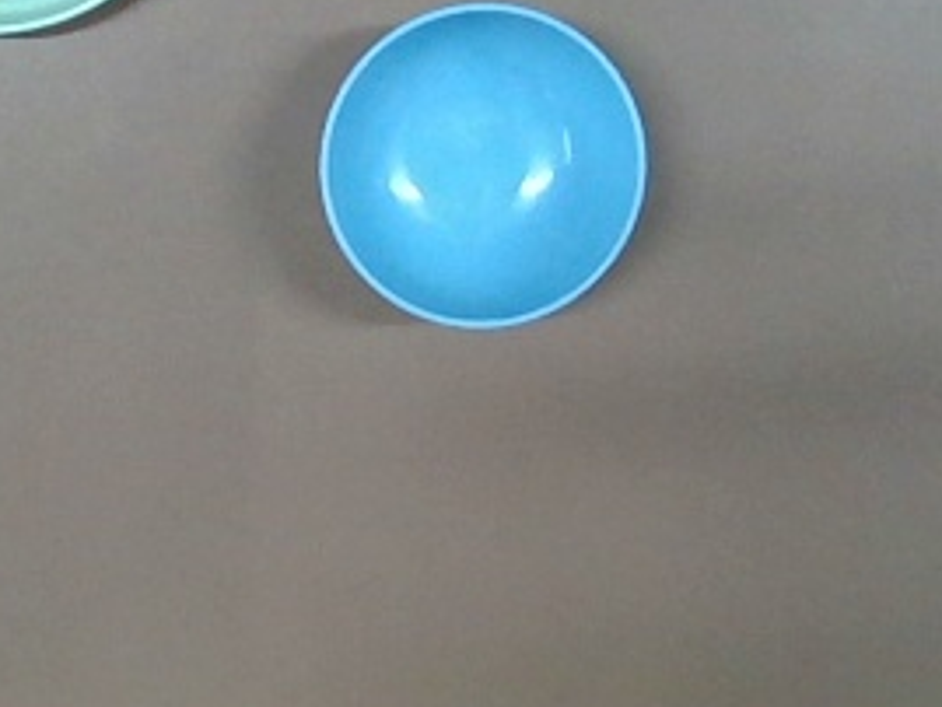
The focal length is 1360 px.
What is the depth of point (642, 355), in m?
0.64
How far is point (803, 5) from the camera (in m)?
0.61
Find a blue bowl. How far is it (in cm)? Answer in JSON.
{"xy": [481, 141], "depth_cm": 61.1}
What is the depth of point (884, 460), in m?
0.64
